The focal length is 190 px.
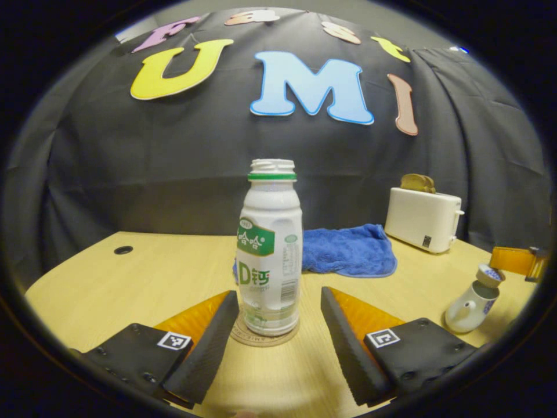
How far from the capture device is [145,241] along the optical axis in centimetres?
44.3

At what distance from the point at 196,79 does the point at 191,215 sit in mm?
463

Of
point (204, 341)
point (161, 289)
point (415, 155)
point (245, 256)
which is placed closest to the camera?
point (204, 341)

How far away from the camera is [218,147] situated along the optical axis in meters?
0.442

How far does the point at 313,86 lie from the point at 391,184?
0.424 meters

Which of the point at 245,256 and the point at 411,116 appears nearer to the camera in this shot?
the point at 245,256

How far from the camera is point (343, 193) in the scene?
1.679 feet

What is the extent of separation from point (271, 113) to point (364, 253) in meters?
0.448

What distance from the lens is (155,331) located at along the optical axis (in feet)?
0.204

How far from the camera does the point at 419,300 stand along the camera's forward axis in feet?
0.647

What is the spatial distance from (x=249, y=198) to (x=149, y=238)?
503 mm

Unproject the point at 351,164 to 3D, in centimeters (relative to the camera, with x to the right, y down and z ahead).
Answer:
(21.0, -14.6, 49.5)

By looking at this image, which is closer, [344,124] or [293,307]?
[293,307]

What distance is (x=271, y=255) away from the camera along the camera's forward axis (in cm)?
14.0

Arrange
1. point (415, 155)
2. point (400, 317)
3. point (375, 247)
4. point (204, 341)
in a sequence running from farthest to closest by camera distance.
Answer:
1. point (415, 155)
2. point (375, 247)
3. point (400, 317)
4. point (204, 341)

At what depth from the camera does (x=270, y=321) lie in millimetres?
155

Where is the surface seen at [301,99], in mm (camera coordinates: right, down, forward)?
(67, -346, 433)

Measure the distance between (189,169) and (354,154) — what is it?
1.517 feet

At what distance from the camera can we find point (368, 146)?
1.602 ft

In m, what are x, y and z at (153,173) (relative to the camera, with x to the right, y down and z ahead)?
(-0.351, -0.117, 0.431)

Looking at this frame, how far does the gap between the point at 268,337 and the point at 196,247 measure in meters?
0.338

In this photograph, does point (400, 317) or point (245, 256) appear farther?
point (400, 317)

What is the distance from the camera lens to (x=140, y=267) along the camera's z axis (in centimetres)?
29.9
